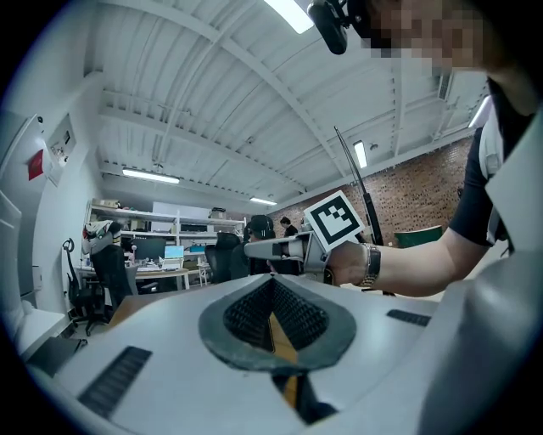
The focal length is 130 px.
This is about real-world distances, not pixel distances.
What distance is there between point (x=215, y=179) and point (x=285, y=173)?
Answer:
About 197 centimetres apart.
Please tell me the depth of point (x=215, y=179) as seen from the camera.
Answer:
I'd estimate 327 centimetres.
Quick one: depth of point (x=293, y=173)?
Answer:
The depth is 356 centimetres.
Could you estimate how far point (x=285, y=173) is from the camera?
Answer:
Maybe 353 centimetres.
How far into the scene is point (x=271, y=122), counting from the camera?
Answer:
Depth: 189 centimetres.
Tell me how far it is between point (x=232, y=160) and point (x=180, y=134).
Answer:
That's roughly 109 centimetres.
